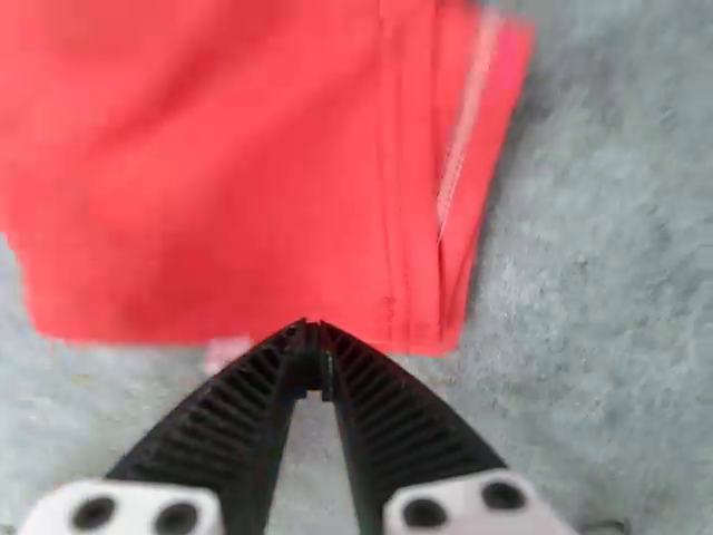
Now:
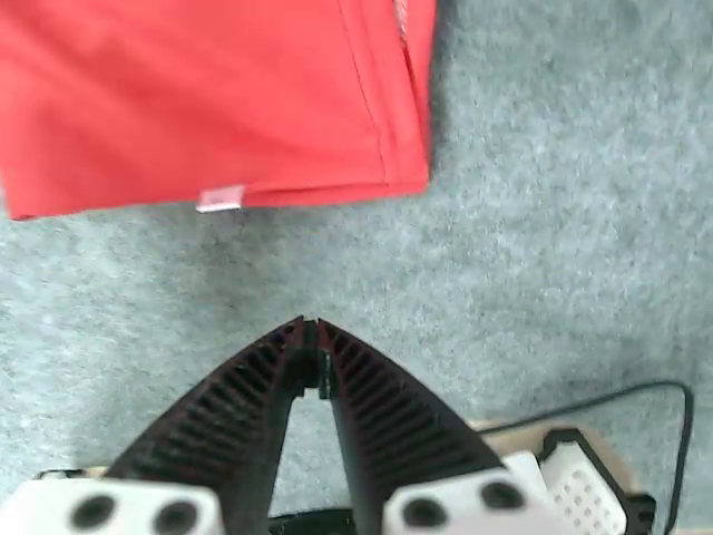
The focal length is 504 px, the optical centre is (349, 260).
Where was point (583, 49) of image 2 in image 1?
[622, 262]
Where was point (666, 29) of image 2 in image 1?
[699, 262]
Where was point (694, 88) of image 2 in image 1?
[708, 313]
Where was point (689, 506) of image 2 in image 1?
out of view
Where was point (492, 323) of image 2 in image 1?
hidden
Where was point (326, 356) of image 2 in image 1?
on the gripper
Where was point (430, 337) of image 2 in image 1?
hidden
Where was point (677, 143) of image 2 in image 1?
[682, 353]
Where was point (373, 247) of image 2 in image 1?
hidden
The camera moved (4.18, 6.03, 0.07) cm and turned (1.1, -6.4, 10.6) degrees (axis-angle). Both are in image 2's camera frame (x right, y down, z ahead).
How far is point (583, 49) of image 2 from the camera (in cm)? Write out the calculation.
In image 1: (622, 262)
Lens distortion: small
With the camera's turn undone = (622, 262) rotated by (-1.1, 6.4, -10.6) degrees = (695, 213)
Disparity in y = 213 − 49 = 164 px
Pixels from centre = 213 − 260 = -47 px
Depth = (focal length × move down − pixels from centre × move ahead) / disparity = (504 × 6.03 − (-47) × 0.07) / 164 = (3039.12 − (-3.29)) / 164 = 3042.41 / 164 = 18.6 cm
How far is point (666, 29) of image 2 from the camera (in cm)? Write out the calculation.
In image 1: (699, 262)
Lens distortion: small
With the camera's turn undone = (699, 262) rotated by (-1.1, 6.4, -10.6) degrees = (784, 197)
Disparity in y = 197 − 29 = 168 px
Pixels from centre = 197 − 260 = -63 px
Depth = (focal length × move down − pixels from centre × move ahead) / disparity = (504 × 6.03 − (-63) × 0.07) / 168 = (3039.12 − (-4.41)) / 168 = 3043.53 / 168 = 18.1 cm
